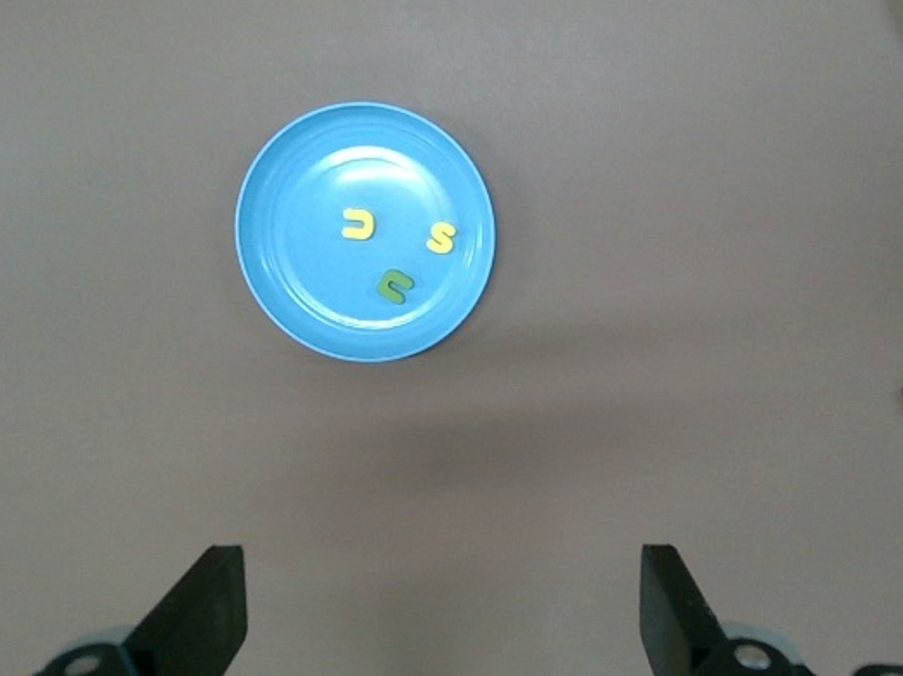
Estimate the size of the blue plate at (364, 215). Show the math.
True size ≈ 19.7 cm
Edge pixels: (365, 103), (365, 361)
Size in the image = 361 - 103 = 258 px
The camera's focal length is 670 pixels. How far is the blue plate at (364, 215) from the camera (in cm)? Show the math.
Distance = focal length × true size / size in the image = 670 × 19.7 / 258 = 51.2 cm
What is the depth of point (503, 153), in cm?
52.2
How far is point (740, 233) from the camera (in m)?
0.534
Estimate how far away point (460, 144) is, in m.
0.521
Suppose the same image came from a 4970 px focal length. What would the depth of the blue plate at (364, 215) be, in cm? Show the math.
Distance = focal length × true size / size in the image = 4970 × 19.7 / 258 = 379.5 cm
